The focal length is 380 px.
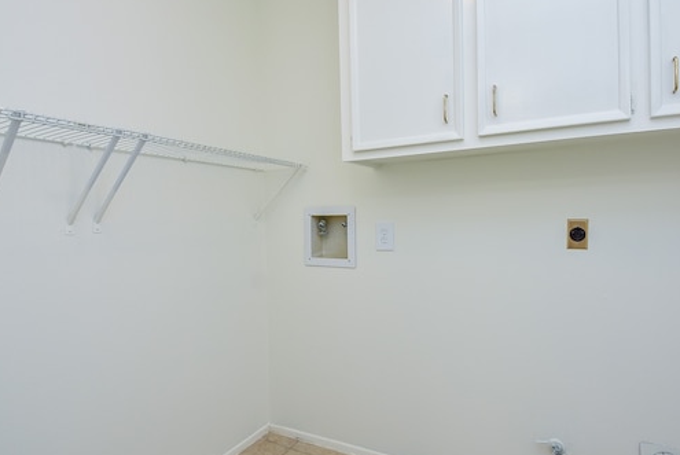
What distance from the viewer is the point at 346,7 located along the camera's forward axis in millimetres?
1489

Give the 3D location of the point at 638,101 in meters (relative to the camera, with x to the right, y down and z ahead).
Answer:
(0.86, -0.36, 1.01)

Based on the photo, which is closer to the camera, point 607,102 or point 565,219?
point 607,102

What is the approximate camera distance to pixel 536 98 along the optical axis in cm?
114

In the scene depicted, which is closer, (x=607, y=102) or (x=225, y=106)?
(x=607, y=102)

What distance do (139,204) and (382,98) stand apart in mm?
1023

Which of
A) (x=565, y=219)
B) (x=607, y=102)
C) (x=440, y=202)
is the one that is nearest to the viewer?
(x=607, y=102)

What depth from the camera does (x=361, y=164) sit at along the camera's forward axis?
1703 mm

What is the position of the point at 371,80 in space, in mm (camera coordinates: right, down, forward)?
(127, -560, 1445)

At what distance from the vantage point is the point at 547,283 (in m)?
1.39

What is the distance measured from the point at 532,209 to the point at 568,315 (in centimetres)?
42

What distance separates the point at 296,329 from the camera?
2.03 meters

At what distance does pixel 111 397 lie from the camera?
1.46 metres

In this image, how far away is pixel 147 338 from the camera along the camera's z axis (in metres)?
1.58

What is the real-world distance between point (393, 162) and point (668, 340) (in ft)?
3.98

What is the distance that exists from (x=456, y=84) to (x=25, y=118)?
1187 millimetres

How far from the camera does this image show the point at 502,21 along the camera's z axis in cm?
118

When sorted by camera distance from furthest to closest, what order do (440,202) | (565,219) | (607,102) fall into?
(440,202), (565,219), (607,102)

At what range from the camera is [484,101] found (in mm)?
1221

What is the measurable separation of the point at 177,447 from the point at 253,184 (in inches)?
48.7

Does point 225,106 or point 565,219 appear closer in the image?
point 565,219

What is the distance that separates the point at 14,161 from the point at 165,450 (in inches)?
47.6

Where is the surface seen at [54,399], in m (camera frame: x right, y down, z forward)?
(-0.91, 0.55, 1.31)
